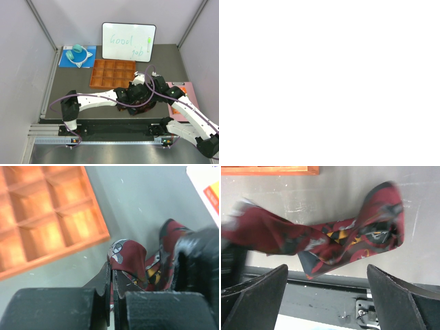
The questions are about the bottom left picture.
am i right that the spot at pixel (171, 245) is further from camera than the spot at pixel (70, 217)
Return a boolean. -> false
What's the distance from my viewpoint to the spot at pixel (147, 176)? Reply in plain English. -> Approximately 12.8 inches.
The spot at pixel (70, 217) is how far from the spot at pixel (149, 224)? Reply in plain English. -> That's roughly 7.3 inches.
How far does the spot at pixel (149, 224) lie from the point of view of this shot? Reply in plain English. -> About 12.2 inches.
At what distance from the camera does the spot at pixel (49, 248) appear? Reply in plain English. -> 12.1 inches from the camera.
